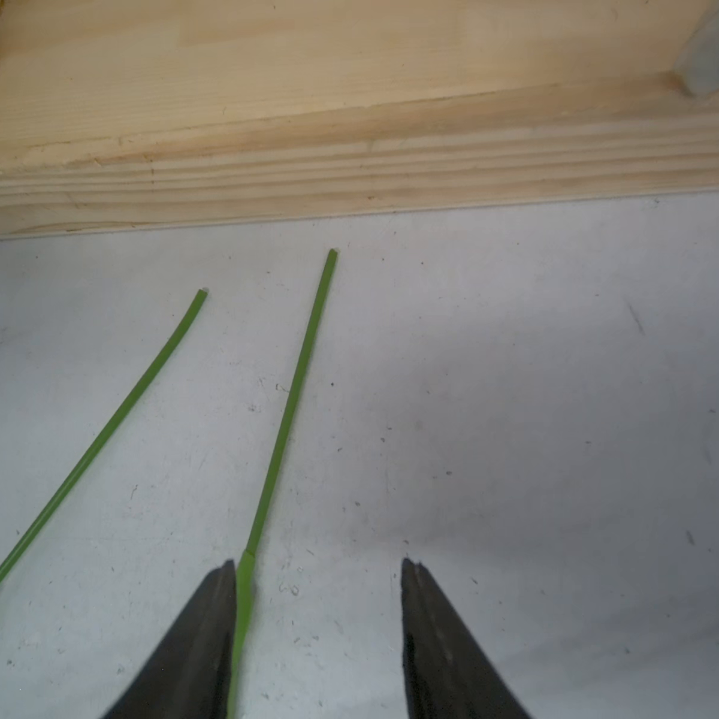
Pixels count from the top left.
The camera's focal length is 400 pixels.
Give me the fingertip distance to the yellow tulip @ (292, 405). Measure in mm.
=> about 110 mm
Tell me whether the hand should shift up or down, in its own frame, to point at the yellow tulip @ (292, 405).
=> down
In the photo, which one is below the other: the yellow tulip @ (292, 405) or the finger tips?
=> the finger tips
